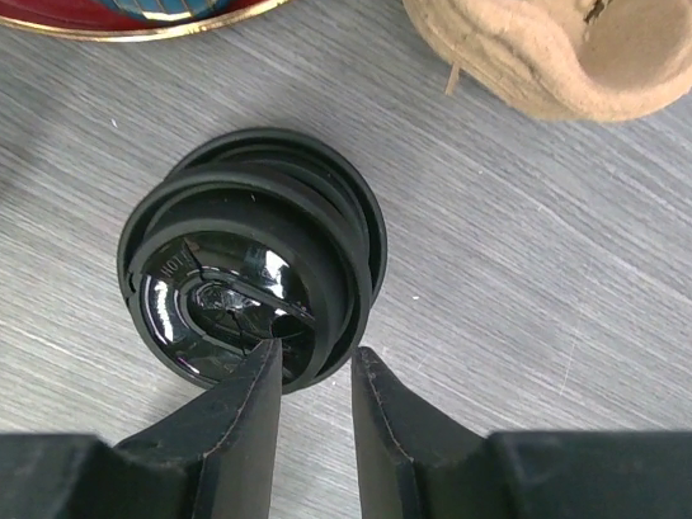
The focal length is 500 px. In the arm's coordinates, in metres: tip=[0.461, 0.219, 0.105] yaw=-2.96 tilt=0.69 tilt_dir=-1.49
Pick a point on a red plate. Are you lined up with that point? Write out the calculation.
Red plate: pixel (74, 15)
Spot straight below the gripper: (311, 345)
Offset right in the image ≈ -0.089 m
Offset up in the image ≈ 0.115 m
Image right, in the arm's axes = (cos(yaw), sin(yaw)) = (cos(-2.96), sin(-2.96)) = (-0.984, -0.181)
Image up, in the arm's axes = (-sin(yaw), cos(yaw)) = (0.181, -0.984)
Move = offset right · image right + offset up · image up = -0.089 · (-0.984, -0.181) + 0.115 · (0.181, -0.984) = (0.108, -0.097) m
Goal = tip + move = (0.461, 0.219) + (0.108, -0.097) = (0.569, 0.122) m
Length of the move = √(0.108² + (-0.097)²) = 0.145 m
Lined up (within 0.02 m)? 0.145 ≥ 0.02, so no
